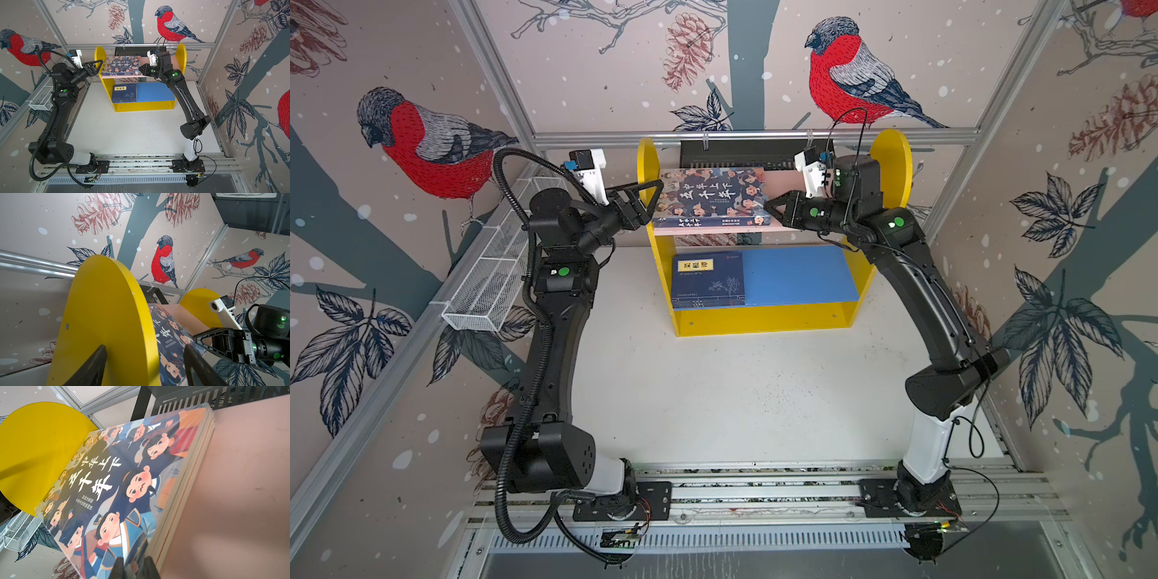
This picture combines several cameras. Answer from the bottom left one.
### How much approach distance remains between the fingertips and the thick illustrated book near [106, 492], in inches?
2.8 in

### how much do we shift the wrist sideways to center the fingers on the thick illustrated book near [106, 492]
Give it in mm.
27 mm to the left

